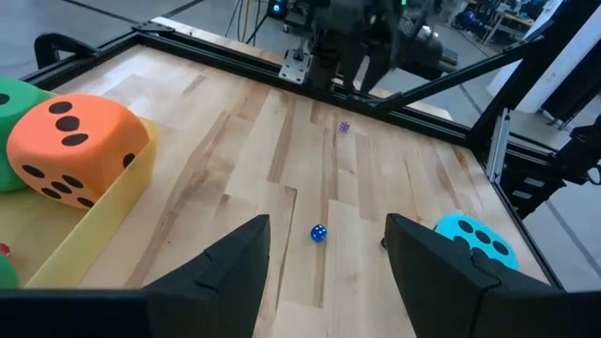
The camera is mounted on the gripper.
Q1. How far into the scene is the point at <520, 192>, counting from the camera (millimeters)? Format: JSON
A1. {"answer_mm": 699}

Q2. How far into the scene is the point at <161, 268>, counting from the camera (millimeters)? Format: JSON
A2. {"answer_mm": 275}

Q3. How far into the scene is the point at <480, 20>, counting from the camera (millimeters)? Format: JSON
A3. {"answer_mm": 4809}

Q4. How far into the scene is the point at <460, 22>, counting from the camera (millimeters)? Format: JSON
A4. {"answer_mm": 5061}

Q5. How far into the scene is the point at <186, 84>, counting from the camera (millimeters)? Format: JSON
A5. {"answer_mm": 527}

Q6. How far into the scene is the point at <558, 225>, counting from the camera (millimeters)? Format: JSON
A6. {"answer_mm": 1999}

